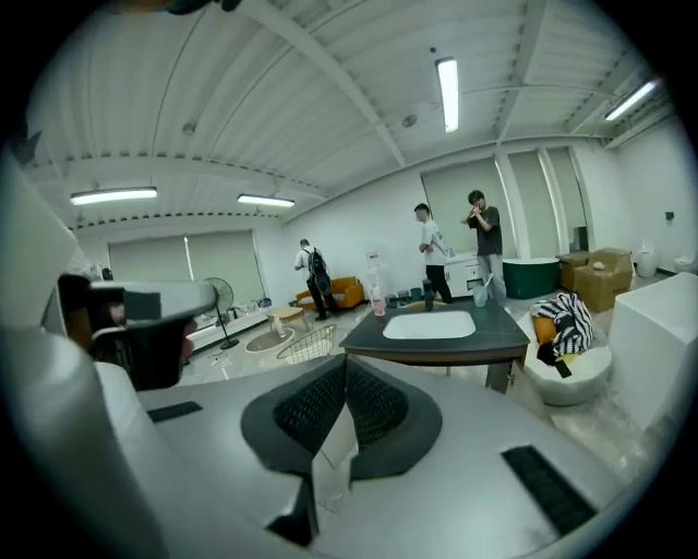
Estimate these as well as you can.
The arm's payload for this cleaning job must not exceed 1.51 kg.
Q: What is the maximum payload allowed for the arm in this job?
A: The maximum payload is 1.51 kg.
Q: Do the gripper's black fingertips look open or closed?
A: Closed, tips together
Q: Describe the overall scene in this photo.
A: A wide fisheye view shows a bright room with white walls, a ribbed white ceiling and long ceiling lights. A dark-topped counter with a white basin stands in the middle, with an orange sofa, a fan, cardboard boxes and some people further back. Part of the gripper fills the foreground.
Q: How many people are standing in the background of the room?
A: Three people are standing in the background.
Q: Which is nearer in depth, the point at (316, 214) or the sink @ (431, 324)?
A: Going with the sink @ (431, 324).
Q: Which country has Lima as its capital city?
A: Lima is the capital of Peru.
